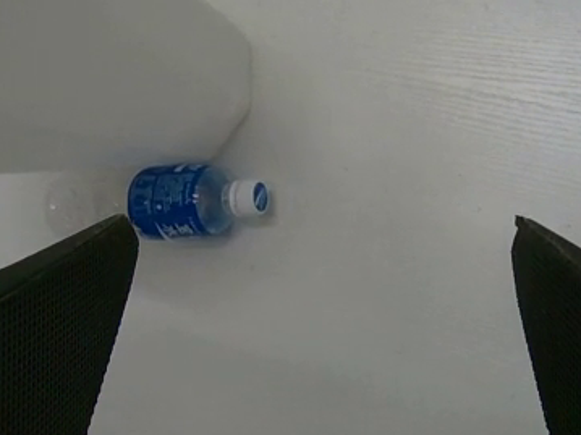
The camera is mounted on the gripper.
between the surface at (534, 282) and the surface at (237, 109) which is further from camera
Answer: The surface at (237, 109) sits farther back.
From where this photo was taken, how far away is the surface at (83, 29)?
Answer: Somewhere near 36.9cm.
Where along the depth axis is the surface at (546, 183), counting from the camera?
Answer: Around 45.6cm.
Would you say the surface at (474, 244) is behind the surface at (44, 128), depth-wise, from the camera's view?
Answer: Yes.
Tell me the distance between the camera and the surface at (418, 411).
Answer: The depth is 49.8cm.
